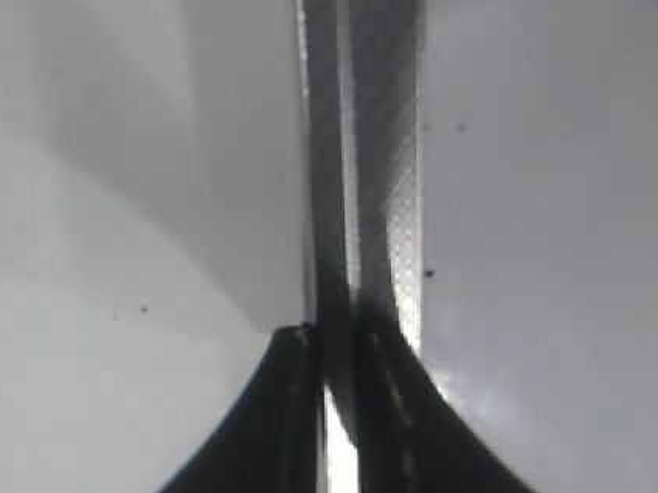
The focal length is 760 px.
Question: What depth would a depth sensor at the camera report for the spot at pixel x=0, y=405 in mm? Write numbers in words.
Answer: One hundred twenty-seven millimetres

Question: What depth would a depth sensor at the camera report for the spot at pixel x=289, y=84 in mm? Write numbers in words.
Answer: Ninety-nine millimetres

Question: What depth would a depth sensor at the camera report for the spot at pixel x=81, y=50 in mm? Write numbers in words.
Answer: One hundred two millimetres

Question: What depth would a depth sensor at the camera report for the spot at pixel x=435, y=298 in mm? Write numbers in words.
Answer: One hundred fourteen millimetres

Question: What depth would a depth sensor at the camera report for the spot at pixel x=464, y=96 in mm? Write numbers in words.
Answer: Ninety-nine millimetres

